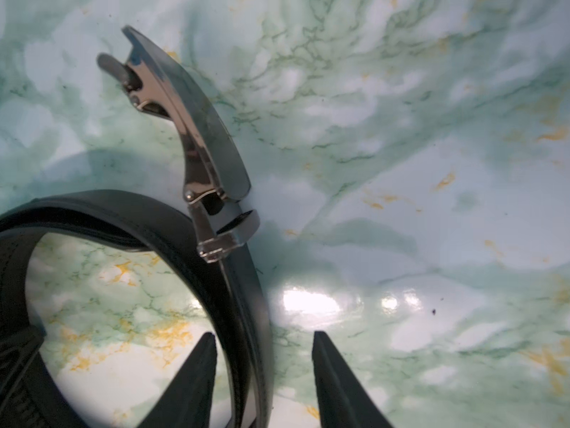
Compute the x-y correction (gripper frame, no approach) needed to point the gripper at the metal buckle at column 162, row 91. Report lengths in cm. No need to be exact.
The gripper should go 4 centimetres to the left and 8 centimetres up.
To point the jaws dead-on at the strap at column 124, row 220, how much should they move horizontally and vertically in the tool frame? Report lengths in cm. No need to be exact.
To line the gripper up with the strap at column 124, row 220 in its own frame, it should move 6 centimetres to the left and 4 centimetres up.
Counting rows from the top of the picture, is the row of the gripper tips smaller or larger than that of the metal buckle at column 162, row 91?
The row number is larger for the gripper tips.
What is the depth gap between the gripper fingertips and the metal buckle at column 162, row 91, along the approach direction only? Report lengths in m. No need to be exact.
About 0.03 metres, forward only.
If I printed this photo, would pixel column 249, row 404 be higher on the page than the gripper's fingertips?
No.
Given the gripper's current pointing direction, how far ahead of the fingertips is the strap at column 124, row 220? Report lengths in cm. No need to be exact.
About 3 centimetres along the axis.
